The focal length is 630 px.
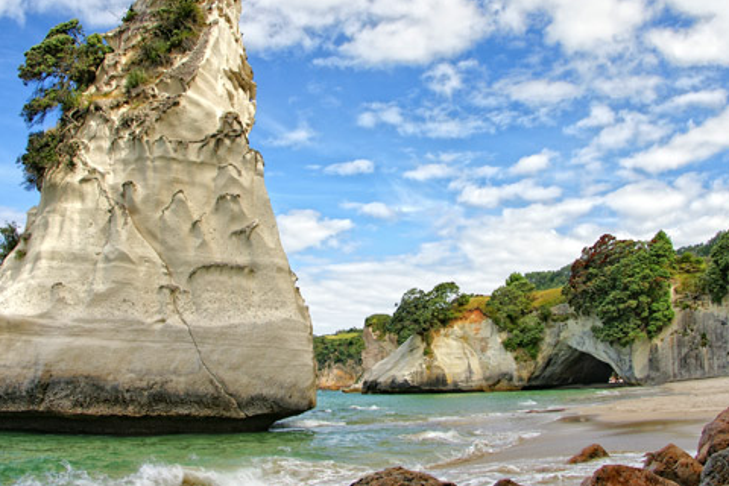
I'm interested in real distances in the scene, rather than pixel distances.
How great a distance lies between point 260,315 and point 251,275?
121cm

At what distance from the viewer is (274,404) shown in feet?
58.1

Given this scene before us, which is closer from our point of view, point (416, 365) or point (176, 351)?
point (176, 351)

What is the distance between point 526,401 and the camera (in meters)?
37.1

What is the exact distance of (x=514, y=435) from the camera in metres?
17.4

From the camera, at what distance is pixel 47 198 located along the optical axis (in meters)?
18.1

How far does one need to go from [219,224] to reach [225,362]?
4.13 metres

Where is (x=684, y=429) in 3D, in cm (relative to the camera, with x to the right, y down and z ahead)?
(747, 434, 1493)

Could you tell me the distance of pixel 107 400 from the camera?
51.3ft

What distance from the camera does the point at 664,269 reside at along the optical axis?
159 feet

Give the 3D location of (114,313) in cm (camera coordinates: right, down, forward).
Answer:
(-633, 178, 1625)

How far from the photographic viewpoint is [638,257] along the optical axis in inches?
1951

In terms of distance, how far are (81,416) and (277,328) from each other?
5.31m

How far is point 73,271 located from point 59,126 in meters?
5.72

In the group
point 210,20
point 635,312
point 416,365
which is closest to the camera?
point 210,20

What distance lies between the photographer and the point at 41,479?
372 inches

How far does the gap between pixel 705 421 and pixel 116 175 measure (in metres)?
17.1

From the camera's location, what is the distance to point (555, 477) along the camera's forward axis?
32.6ft

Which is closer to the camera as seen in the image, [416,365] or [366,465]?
[366,465]

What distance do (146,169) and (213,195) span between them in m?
2.01

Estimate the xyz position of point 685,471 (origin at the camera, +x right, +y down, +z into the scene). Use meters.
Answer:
(3.94, 2.80, 7.86)

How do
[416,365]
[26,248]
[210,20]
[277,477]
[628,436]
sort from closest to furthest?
[277,477]
[628,436]
[26,248]
[210,20]
[416,365]
